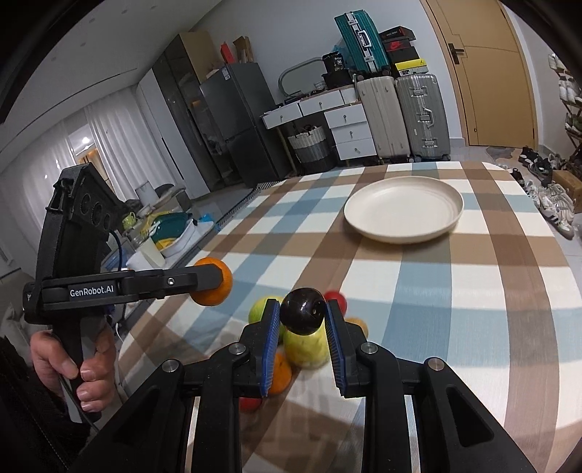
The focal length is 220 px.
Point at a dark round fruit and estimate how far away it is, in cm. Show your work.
Location: (304, 307)
Edges: (292, 332), (313, 289)
Size in the image = √((313 − 292)² + (332 − 289)²) = 48 px
Physical size ≈ 2.4 cm
Depth = focal length × physical size ÷ size in the image = 220 × 2.4 ÷ 48 = 11.0 cm
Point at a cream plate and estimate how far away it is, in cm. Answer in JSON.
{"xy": [407, 209], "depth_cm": 33.0}
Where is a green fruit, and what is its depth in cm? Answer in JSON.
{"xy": [308, 352], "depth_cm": 16.5}
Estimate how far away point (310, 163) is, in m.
1.988
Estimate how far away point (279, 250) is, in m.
0.371
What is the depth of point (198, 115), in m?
2.121
